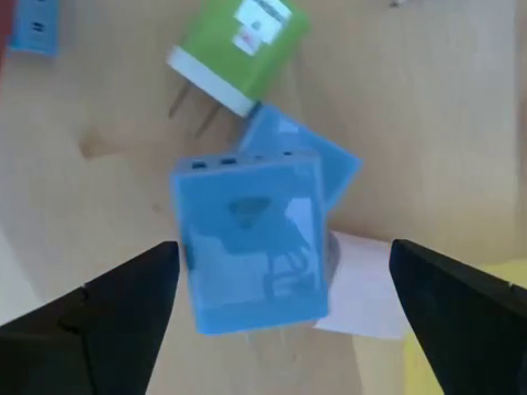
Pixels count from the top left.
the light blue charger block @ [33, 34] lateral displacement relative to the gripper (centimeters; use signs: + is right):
-8.6
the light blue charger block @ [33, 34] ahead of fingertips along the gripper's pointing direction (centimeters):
3.4
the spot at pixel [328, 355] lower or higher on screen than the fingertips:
lower
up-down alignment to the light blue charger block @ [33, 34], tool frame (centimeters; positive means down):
-6.6
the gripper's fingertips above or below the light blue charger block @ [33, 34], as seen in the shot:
below
